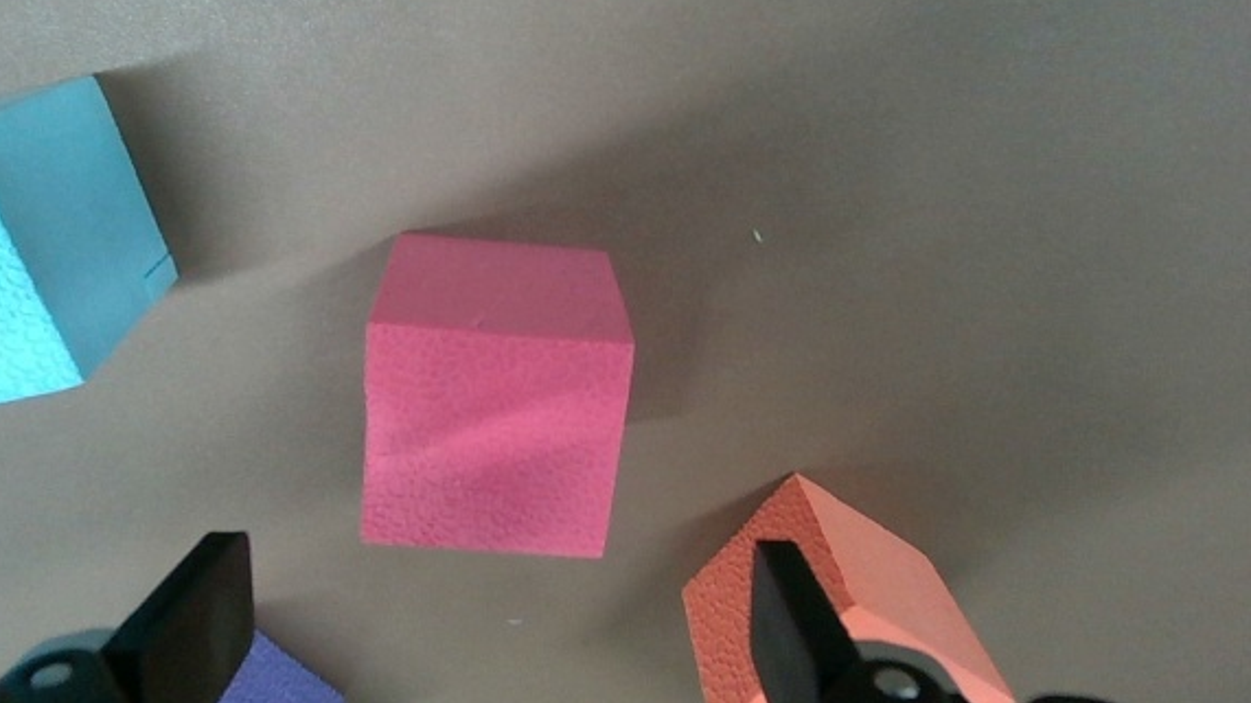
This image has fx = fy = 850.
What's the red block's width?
5.9 cm
